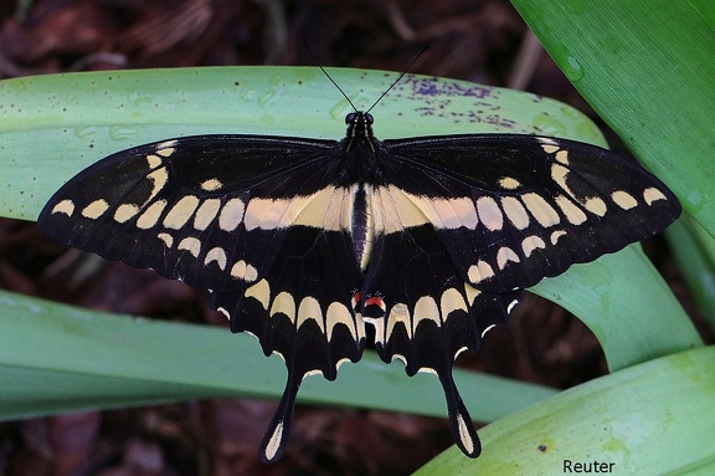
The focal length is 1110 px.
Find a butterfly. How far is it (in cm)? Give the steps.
Pixel: (361, 238)
Edges: (49, 233), (679, 213)
Size in the image = √((679 − 49)² + (233 − 213)²) = 630 px
Physical size ≈ 11.8 cm
Depth = focal length × physical size ÷ size in the image = 1110 × 11.8 ÷ 630 = 20.8 cm
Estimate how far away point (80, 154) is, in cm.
20.3
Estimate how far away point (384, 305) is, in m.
0.210
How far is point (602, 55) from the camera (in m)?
0.186
